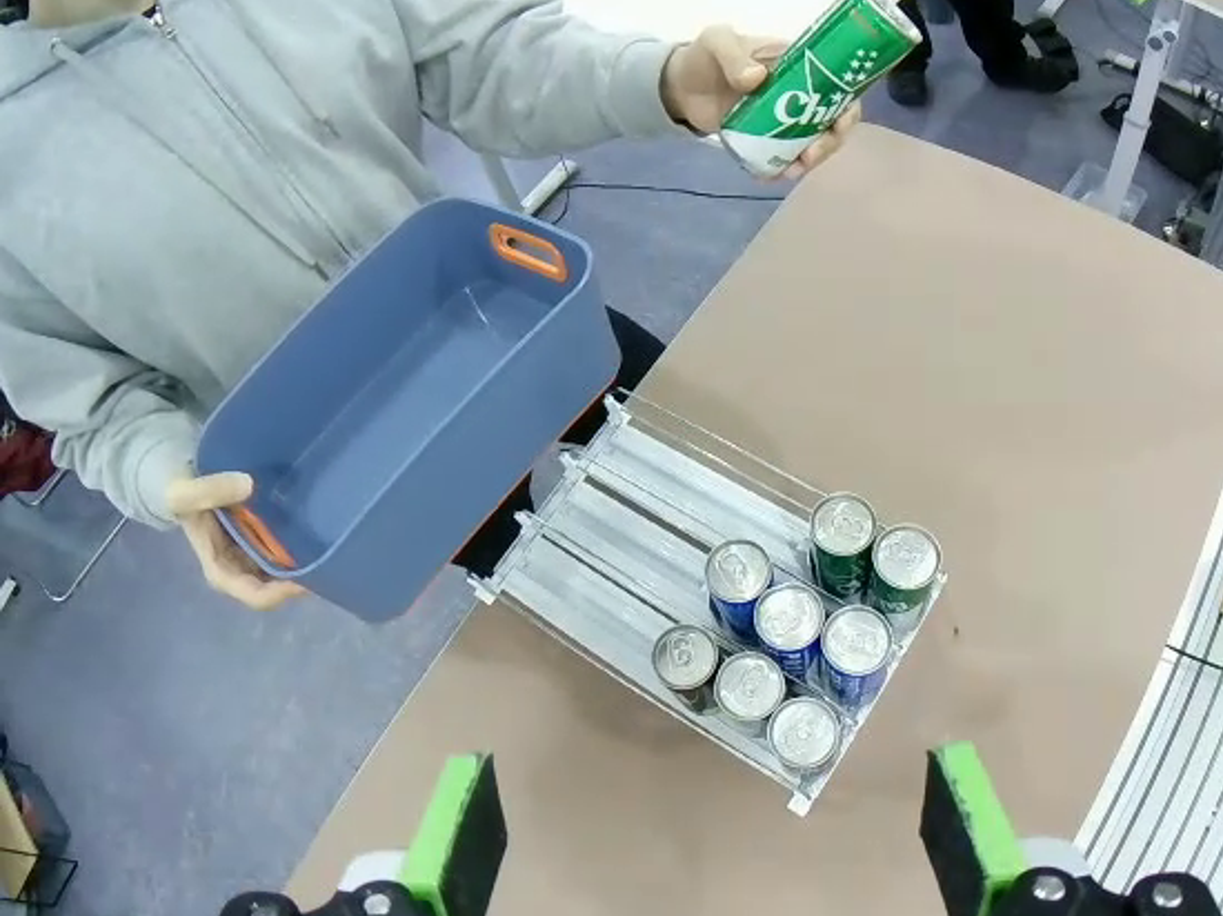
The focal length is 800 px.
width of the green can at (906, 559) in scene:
49mm
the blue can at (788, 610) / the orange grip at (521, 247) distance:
351mm
